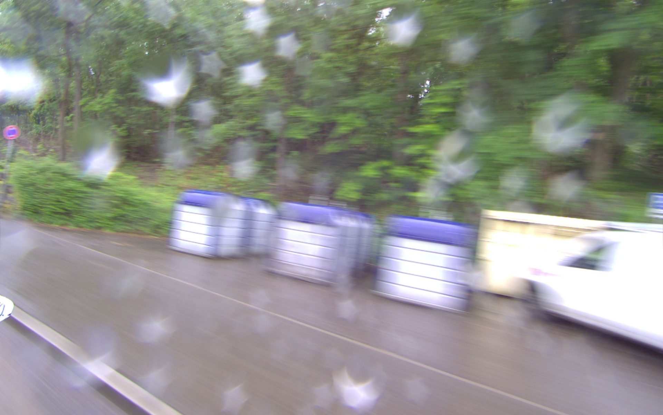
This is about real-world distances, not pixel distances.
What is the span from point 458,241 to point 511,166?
5584mm

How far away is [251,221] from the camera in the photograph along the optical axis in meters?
9.59

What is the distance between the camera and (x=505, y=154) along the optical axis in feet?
34.6

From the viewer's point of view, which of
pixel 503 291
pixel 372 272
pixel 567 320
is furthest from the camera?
pixel 372 272

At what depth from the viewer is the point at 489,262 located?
9.00 m

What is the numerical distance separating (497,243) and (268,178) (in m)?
14.0

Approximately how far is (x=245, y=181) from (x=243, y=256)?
709cm

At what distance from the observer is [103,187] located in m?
11.0

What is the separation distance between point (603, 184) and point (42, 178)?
68.4ft

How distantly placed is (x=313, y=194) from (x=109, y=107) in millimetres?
11531

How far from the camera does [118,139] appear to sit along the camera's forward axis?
719 inches

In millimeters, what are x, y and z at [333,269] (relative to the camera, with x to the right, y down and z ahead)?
(1, 1076, 7276)

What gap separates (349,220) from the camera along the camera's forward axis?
325 inches

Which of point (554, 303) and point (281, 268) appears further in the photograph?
point (281, 268)

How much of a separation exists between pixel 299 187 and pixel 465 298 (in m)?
10.8

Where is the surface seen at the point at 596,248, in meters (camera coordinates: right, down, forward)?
(4.57, 0.53, 5.90)

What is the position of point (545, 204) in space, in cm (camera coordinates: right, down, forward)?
(795, -43, 1278)

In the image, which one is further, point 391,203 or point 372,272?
point 391,203

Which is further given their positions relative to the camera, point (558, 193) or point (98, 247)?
point (558, 193)

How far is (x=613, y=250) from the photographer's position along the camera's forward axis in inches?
221

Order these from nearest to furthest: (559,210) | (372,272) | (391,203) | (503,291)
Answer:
(503,291) < (372,272) < (559,210) < (391,203)

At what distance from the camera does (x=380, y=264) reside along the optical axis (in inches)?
474

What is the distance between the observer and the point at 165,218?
1175 cm
